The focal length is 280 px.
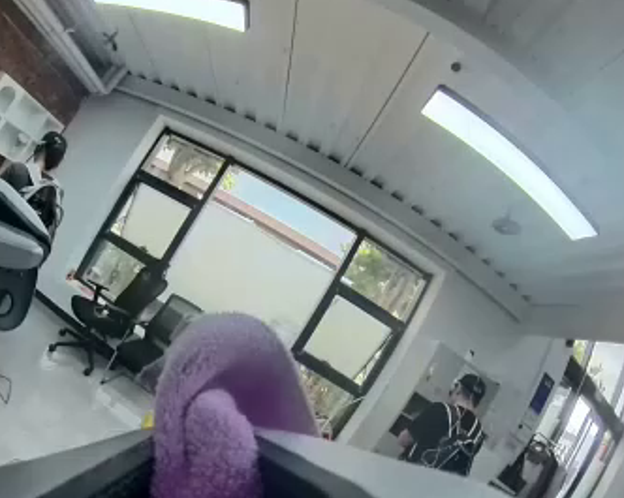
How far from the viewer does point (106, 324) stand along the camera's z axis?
1922mm

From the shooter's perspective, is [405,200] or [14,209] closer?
[14,209]

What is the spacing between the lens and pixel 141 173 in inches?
118.02

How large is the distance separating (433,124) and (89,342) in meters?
3.322

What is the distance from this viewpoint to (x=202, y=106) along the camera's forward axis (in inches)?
113.31

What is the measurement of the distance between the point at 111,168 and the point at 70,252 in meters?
1.118

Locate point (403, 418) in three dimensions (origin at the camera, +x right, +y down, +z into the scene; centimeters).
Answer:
(88.6, 142.6, 234.5)

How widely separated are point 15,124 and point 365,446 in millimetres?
4658

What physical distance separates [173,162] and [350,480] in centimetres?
366.6

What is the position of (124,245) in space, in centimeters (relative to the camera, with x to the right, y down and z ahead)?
(-213.4, -9.6, 281.2)

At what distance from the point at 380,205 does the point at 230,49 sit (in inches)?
77.52

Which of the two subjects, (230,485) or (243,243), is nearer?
(230,485)

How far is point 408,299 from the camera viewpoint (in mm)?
3366

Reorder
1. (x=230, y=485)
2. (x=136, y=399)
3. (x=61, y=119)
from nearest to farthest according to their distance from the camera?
(x=230, y=485), (x=136, y=399), (x=61, y=119)

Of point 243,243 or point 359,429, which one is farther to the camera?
point 243,243

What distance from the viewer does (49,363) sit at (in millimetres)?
1455

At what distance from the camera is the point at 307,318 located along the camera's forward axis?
3074 millimetres

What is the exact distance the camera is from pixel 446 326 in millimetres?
3034

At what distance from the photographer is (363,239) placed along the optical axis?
3346 millimetres

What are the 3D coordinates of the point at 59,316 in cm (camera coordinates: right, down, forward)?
(-268.6, 69.9, 218.4)

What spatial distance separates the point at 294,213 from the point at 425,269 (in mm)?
1613

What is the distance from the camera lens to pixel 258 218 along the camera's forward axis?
3.209 m

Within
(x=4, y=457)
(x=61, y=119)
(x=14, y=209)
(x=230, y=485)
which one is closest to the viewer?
(x=230, y=485)
